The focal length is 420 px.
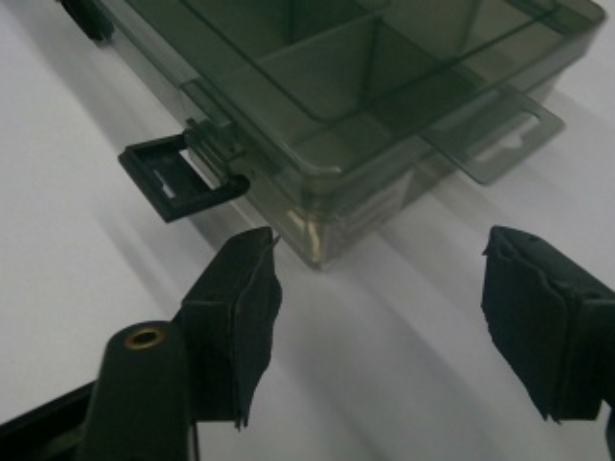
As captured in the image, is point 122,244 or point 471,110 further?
point 122,244

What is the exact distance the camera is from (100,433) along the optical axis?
1.99 inches

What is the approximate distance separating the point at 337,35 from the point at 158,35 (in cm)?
5.3

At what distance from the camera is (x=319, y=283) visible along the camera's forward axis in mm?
130

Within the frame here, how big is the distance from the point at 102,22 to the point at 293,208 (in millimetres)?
126

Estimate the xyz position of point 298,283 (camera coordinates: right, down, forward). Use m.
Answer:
(-0.002, 0.016, 0.130)

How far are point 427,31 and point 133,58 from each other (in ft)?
0.350

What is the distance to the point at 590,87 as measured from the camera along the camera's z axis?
18.8 cm

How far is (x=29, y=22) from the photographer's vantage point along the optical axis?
0.196 metres

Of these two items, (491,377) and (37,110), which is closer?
(491,377)

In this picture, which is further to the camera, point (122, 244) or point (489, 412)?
point (122, 244)

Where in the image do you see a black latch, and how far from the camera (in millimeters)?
(179, 177), 118 millimeters

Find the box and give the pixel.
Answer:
[369, 79]

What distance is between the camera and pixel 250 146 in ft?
0.350

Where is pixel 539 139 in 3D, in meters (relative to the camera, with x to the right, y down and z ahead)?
(0.069, -0.027, 0.119)

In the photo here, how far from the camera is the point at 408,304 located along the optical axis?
12.7 cm

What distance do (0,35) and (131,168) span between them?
13.1cm

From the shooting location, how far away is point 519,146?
0.117 m

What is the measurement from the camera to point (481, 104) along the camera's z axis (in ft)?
0.374
